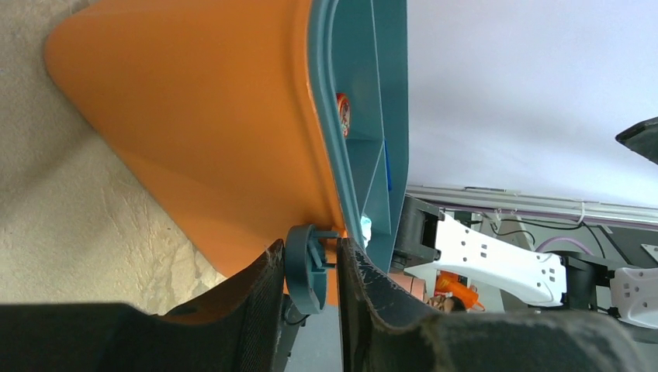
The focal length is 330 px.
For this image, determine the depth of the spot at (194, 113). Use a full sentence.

Looking through the camera, the spot at (194, 113) is about 0.127 m away.

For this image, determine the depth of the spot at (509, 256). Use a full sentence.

Looking through the camera, the spot at (509, 256) is about 0.396 m away.

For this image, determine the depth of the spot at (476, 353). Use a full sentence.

Looking through the camera, the spot at (476, 353) is about 0.031 m away.

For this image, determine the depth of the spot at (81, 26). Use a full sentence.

Looking through the camera, the spot at (81, 26) is about 0.126 m away.

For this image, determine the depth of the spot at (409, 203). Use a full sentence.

Looking through the camera, the spot at (409, 203) is about 0.376 m away.

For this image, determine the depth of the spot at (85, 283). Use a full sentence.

Looking through the camera, the spot at (85, 283) is about 0.168 m away.

